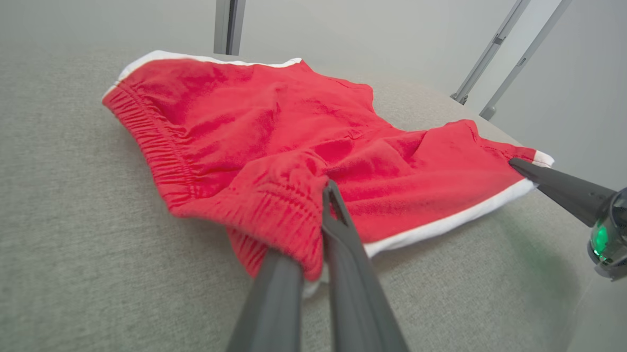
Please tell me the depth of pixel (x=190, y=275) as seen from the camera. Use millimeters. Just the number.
132
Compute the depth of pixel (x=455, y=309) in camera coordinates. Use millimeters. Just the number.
168
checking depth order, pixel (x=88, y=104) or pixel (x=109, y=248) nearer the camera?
pixel (x=109, y=248)
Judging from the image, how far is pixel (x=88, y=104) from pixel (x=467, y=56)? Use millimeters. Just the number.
1222
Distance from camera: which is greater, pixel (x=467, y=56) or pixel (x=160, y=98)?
pixel (x=467, y=56)
